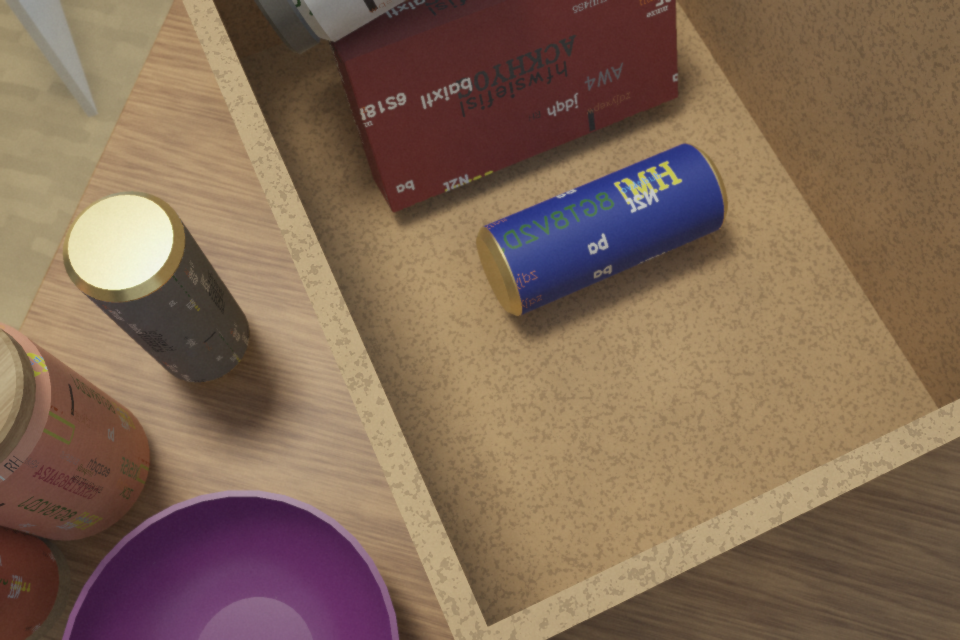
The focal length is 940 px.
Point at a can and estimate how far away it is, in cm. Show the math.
Position in the image: (156, 285)
Opposite edges: (120, 327), (199, 248)
Apparent size = √((199 − 120)² + (327 − 248)²) = 112 px
True size ≈ 5.2 cm
Depth = focal length × true size / apparent size = 940 × 5.2 / 112 = 43.6 cm
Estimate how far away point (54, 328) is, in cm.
53.3
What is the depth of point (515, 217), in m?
0.504
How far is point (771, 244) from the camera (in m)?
0.550
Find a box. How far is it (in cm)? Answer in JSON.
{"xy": [497, 83], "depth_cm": 51.0}
